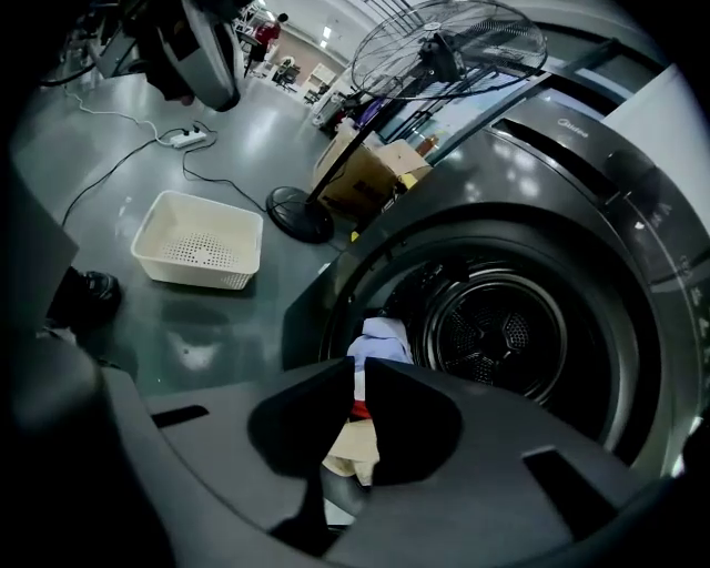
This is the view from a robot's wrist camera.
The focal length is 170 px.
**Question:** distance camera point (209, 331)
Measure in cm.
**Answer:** About 38.2 cm.

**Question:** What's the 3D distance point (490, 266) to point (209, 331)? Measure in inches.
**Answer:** About 36.1 in.

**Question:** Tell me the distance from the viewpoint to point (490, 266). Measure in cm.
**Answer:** About 48.4 cm.

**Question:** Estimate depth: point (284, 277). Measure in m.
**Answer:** About 0.656 m.

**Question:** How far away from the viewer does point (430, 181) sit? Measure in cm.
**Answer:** About 21.7 cm.

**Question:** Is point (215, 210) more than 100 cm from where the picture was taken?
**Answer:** No.

